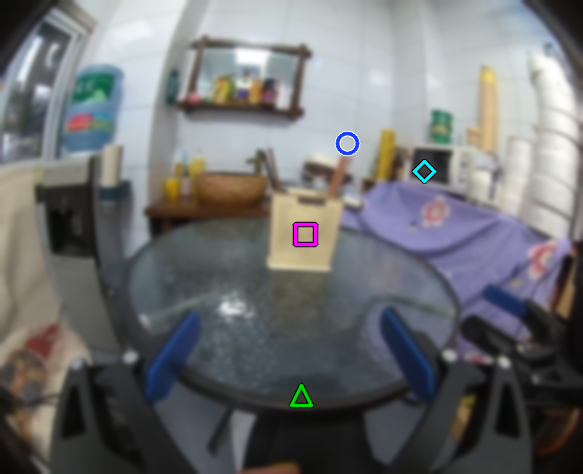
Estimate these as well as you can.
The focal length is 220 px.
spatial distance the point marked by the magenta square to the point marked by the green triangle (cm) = 30.0
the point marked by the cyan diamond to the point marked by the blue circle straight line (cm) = 59.2
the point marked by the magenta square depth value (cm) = 43.3
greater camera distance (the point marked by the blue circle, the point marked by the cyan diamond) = point marked by the blue circle
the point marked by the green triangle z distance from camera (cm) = 18.8
